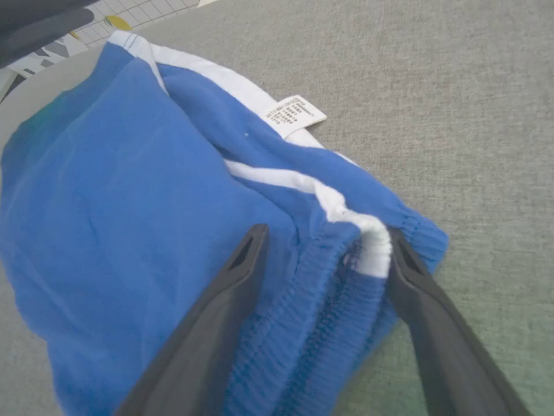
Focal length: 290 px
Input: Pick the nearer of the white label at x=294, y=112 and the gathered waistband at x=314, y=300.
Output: The gathered waistband.
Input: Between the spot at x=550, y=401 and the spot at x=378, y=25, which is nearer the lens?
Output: The spot at x=550, y=401.
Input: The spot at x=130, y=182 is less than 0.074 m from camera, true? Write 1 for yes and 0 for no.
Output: 0
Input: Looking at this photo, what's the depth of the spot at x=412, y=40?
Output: 0.134 m.
